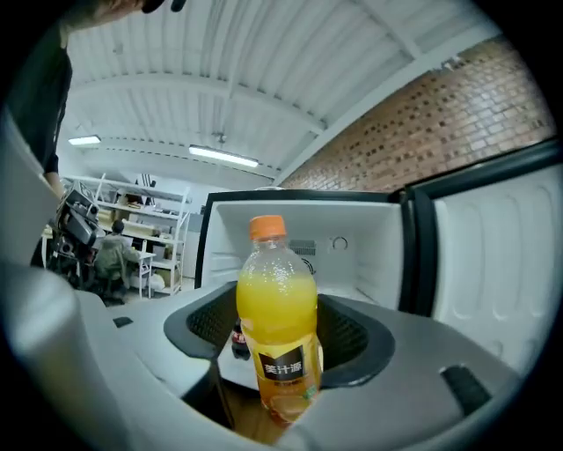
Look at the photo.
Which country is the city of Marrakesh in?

Morocco

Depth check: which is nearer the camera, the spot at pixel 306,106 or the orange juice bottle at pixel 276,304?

The orange juice bottle at pixel 276,304.

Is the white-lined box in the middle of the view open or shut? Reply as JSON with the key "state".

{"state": "open"}

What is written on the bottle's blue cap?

The bottle's cap is orange, not blue, and no writing can be made out on it.

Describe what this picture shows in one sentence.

A wide-angle wrist camera view shows a gripper at a bottle of yellow drink in front of an open white-lined compartment, with a workshop-like room behind.

